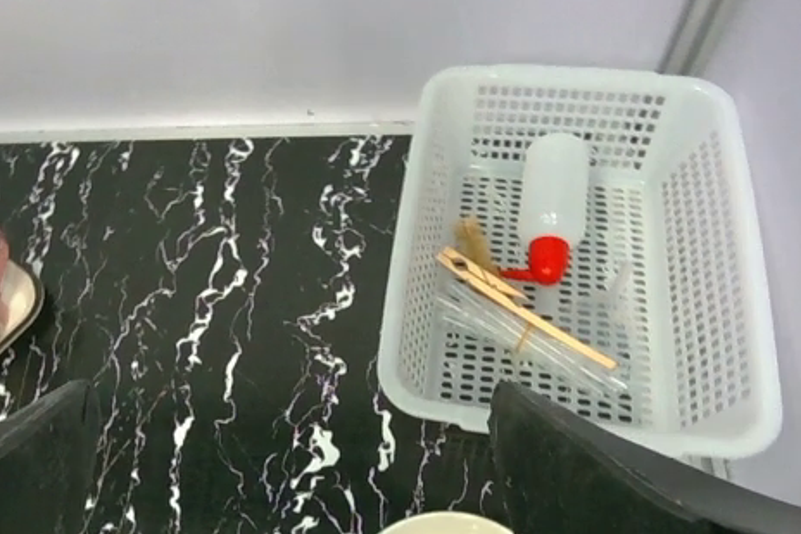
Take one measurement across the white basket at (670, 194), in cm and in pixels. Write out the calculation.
Real size ≈ 26.5 cm
Edges: (397, 231), (765, 277)
Size in the image = √((765 - 397)² + (277 - 231)²) = 371 px
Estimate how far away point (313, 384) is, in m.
0.60
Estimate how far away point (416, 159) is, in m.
0.58
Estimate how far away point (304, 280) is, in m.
0.65
